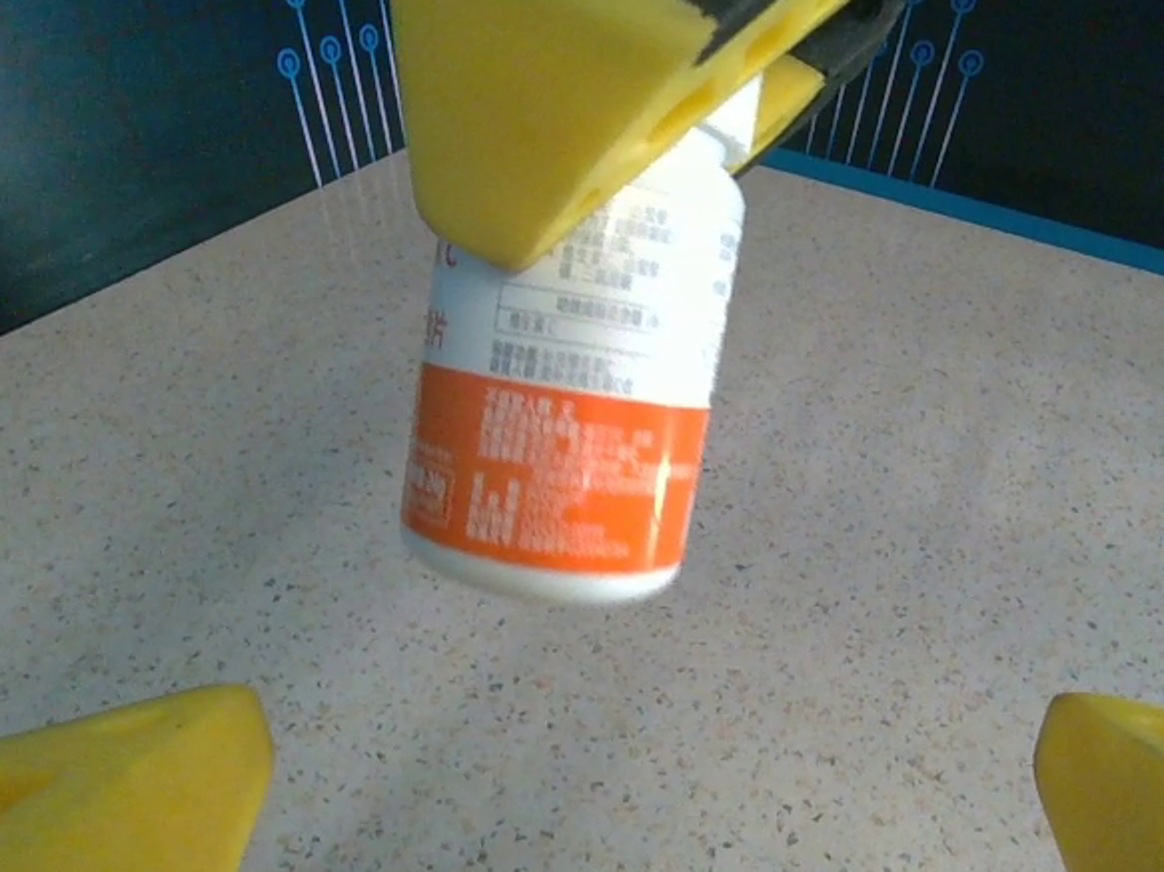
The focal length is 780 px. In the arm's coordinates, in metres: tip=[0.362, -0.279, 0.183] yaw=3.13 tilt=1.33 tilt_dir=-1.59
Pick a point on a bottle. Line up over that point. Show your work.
Bottle: pixel (566, 386)
Spot straight below the gripper: below the picture
Gap right in the picture ≈ -0.012 m
Gap up in the picture ≈ 0.034 m
Picture right, in the arm's axes = (cos(yaw), sin(yaw)) = (cos(3.13), sin(3.13)) = (-1.000, 0.012)
Picture up, in the arm's axes = (-sin(yaw), cos(yaw)) = (-0.012, -1.000)
Move = gap right * picture right + gap up * picture up = -0.012 * (-1.000, 0.012) + 0.034 * (-0.012, -1.000) = (0.012, -0.034) m
New position = tip + move = (0.362, -0.279) + (0.012, -0.034) = (0.374, -0.313) m
Length of the move = sqrt(0.012^2 + (-0.034)^2) = 0.036 m
Lined up before the move (within 0.02 m)? 0.036 >= 0.02, so no
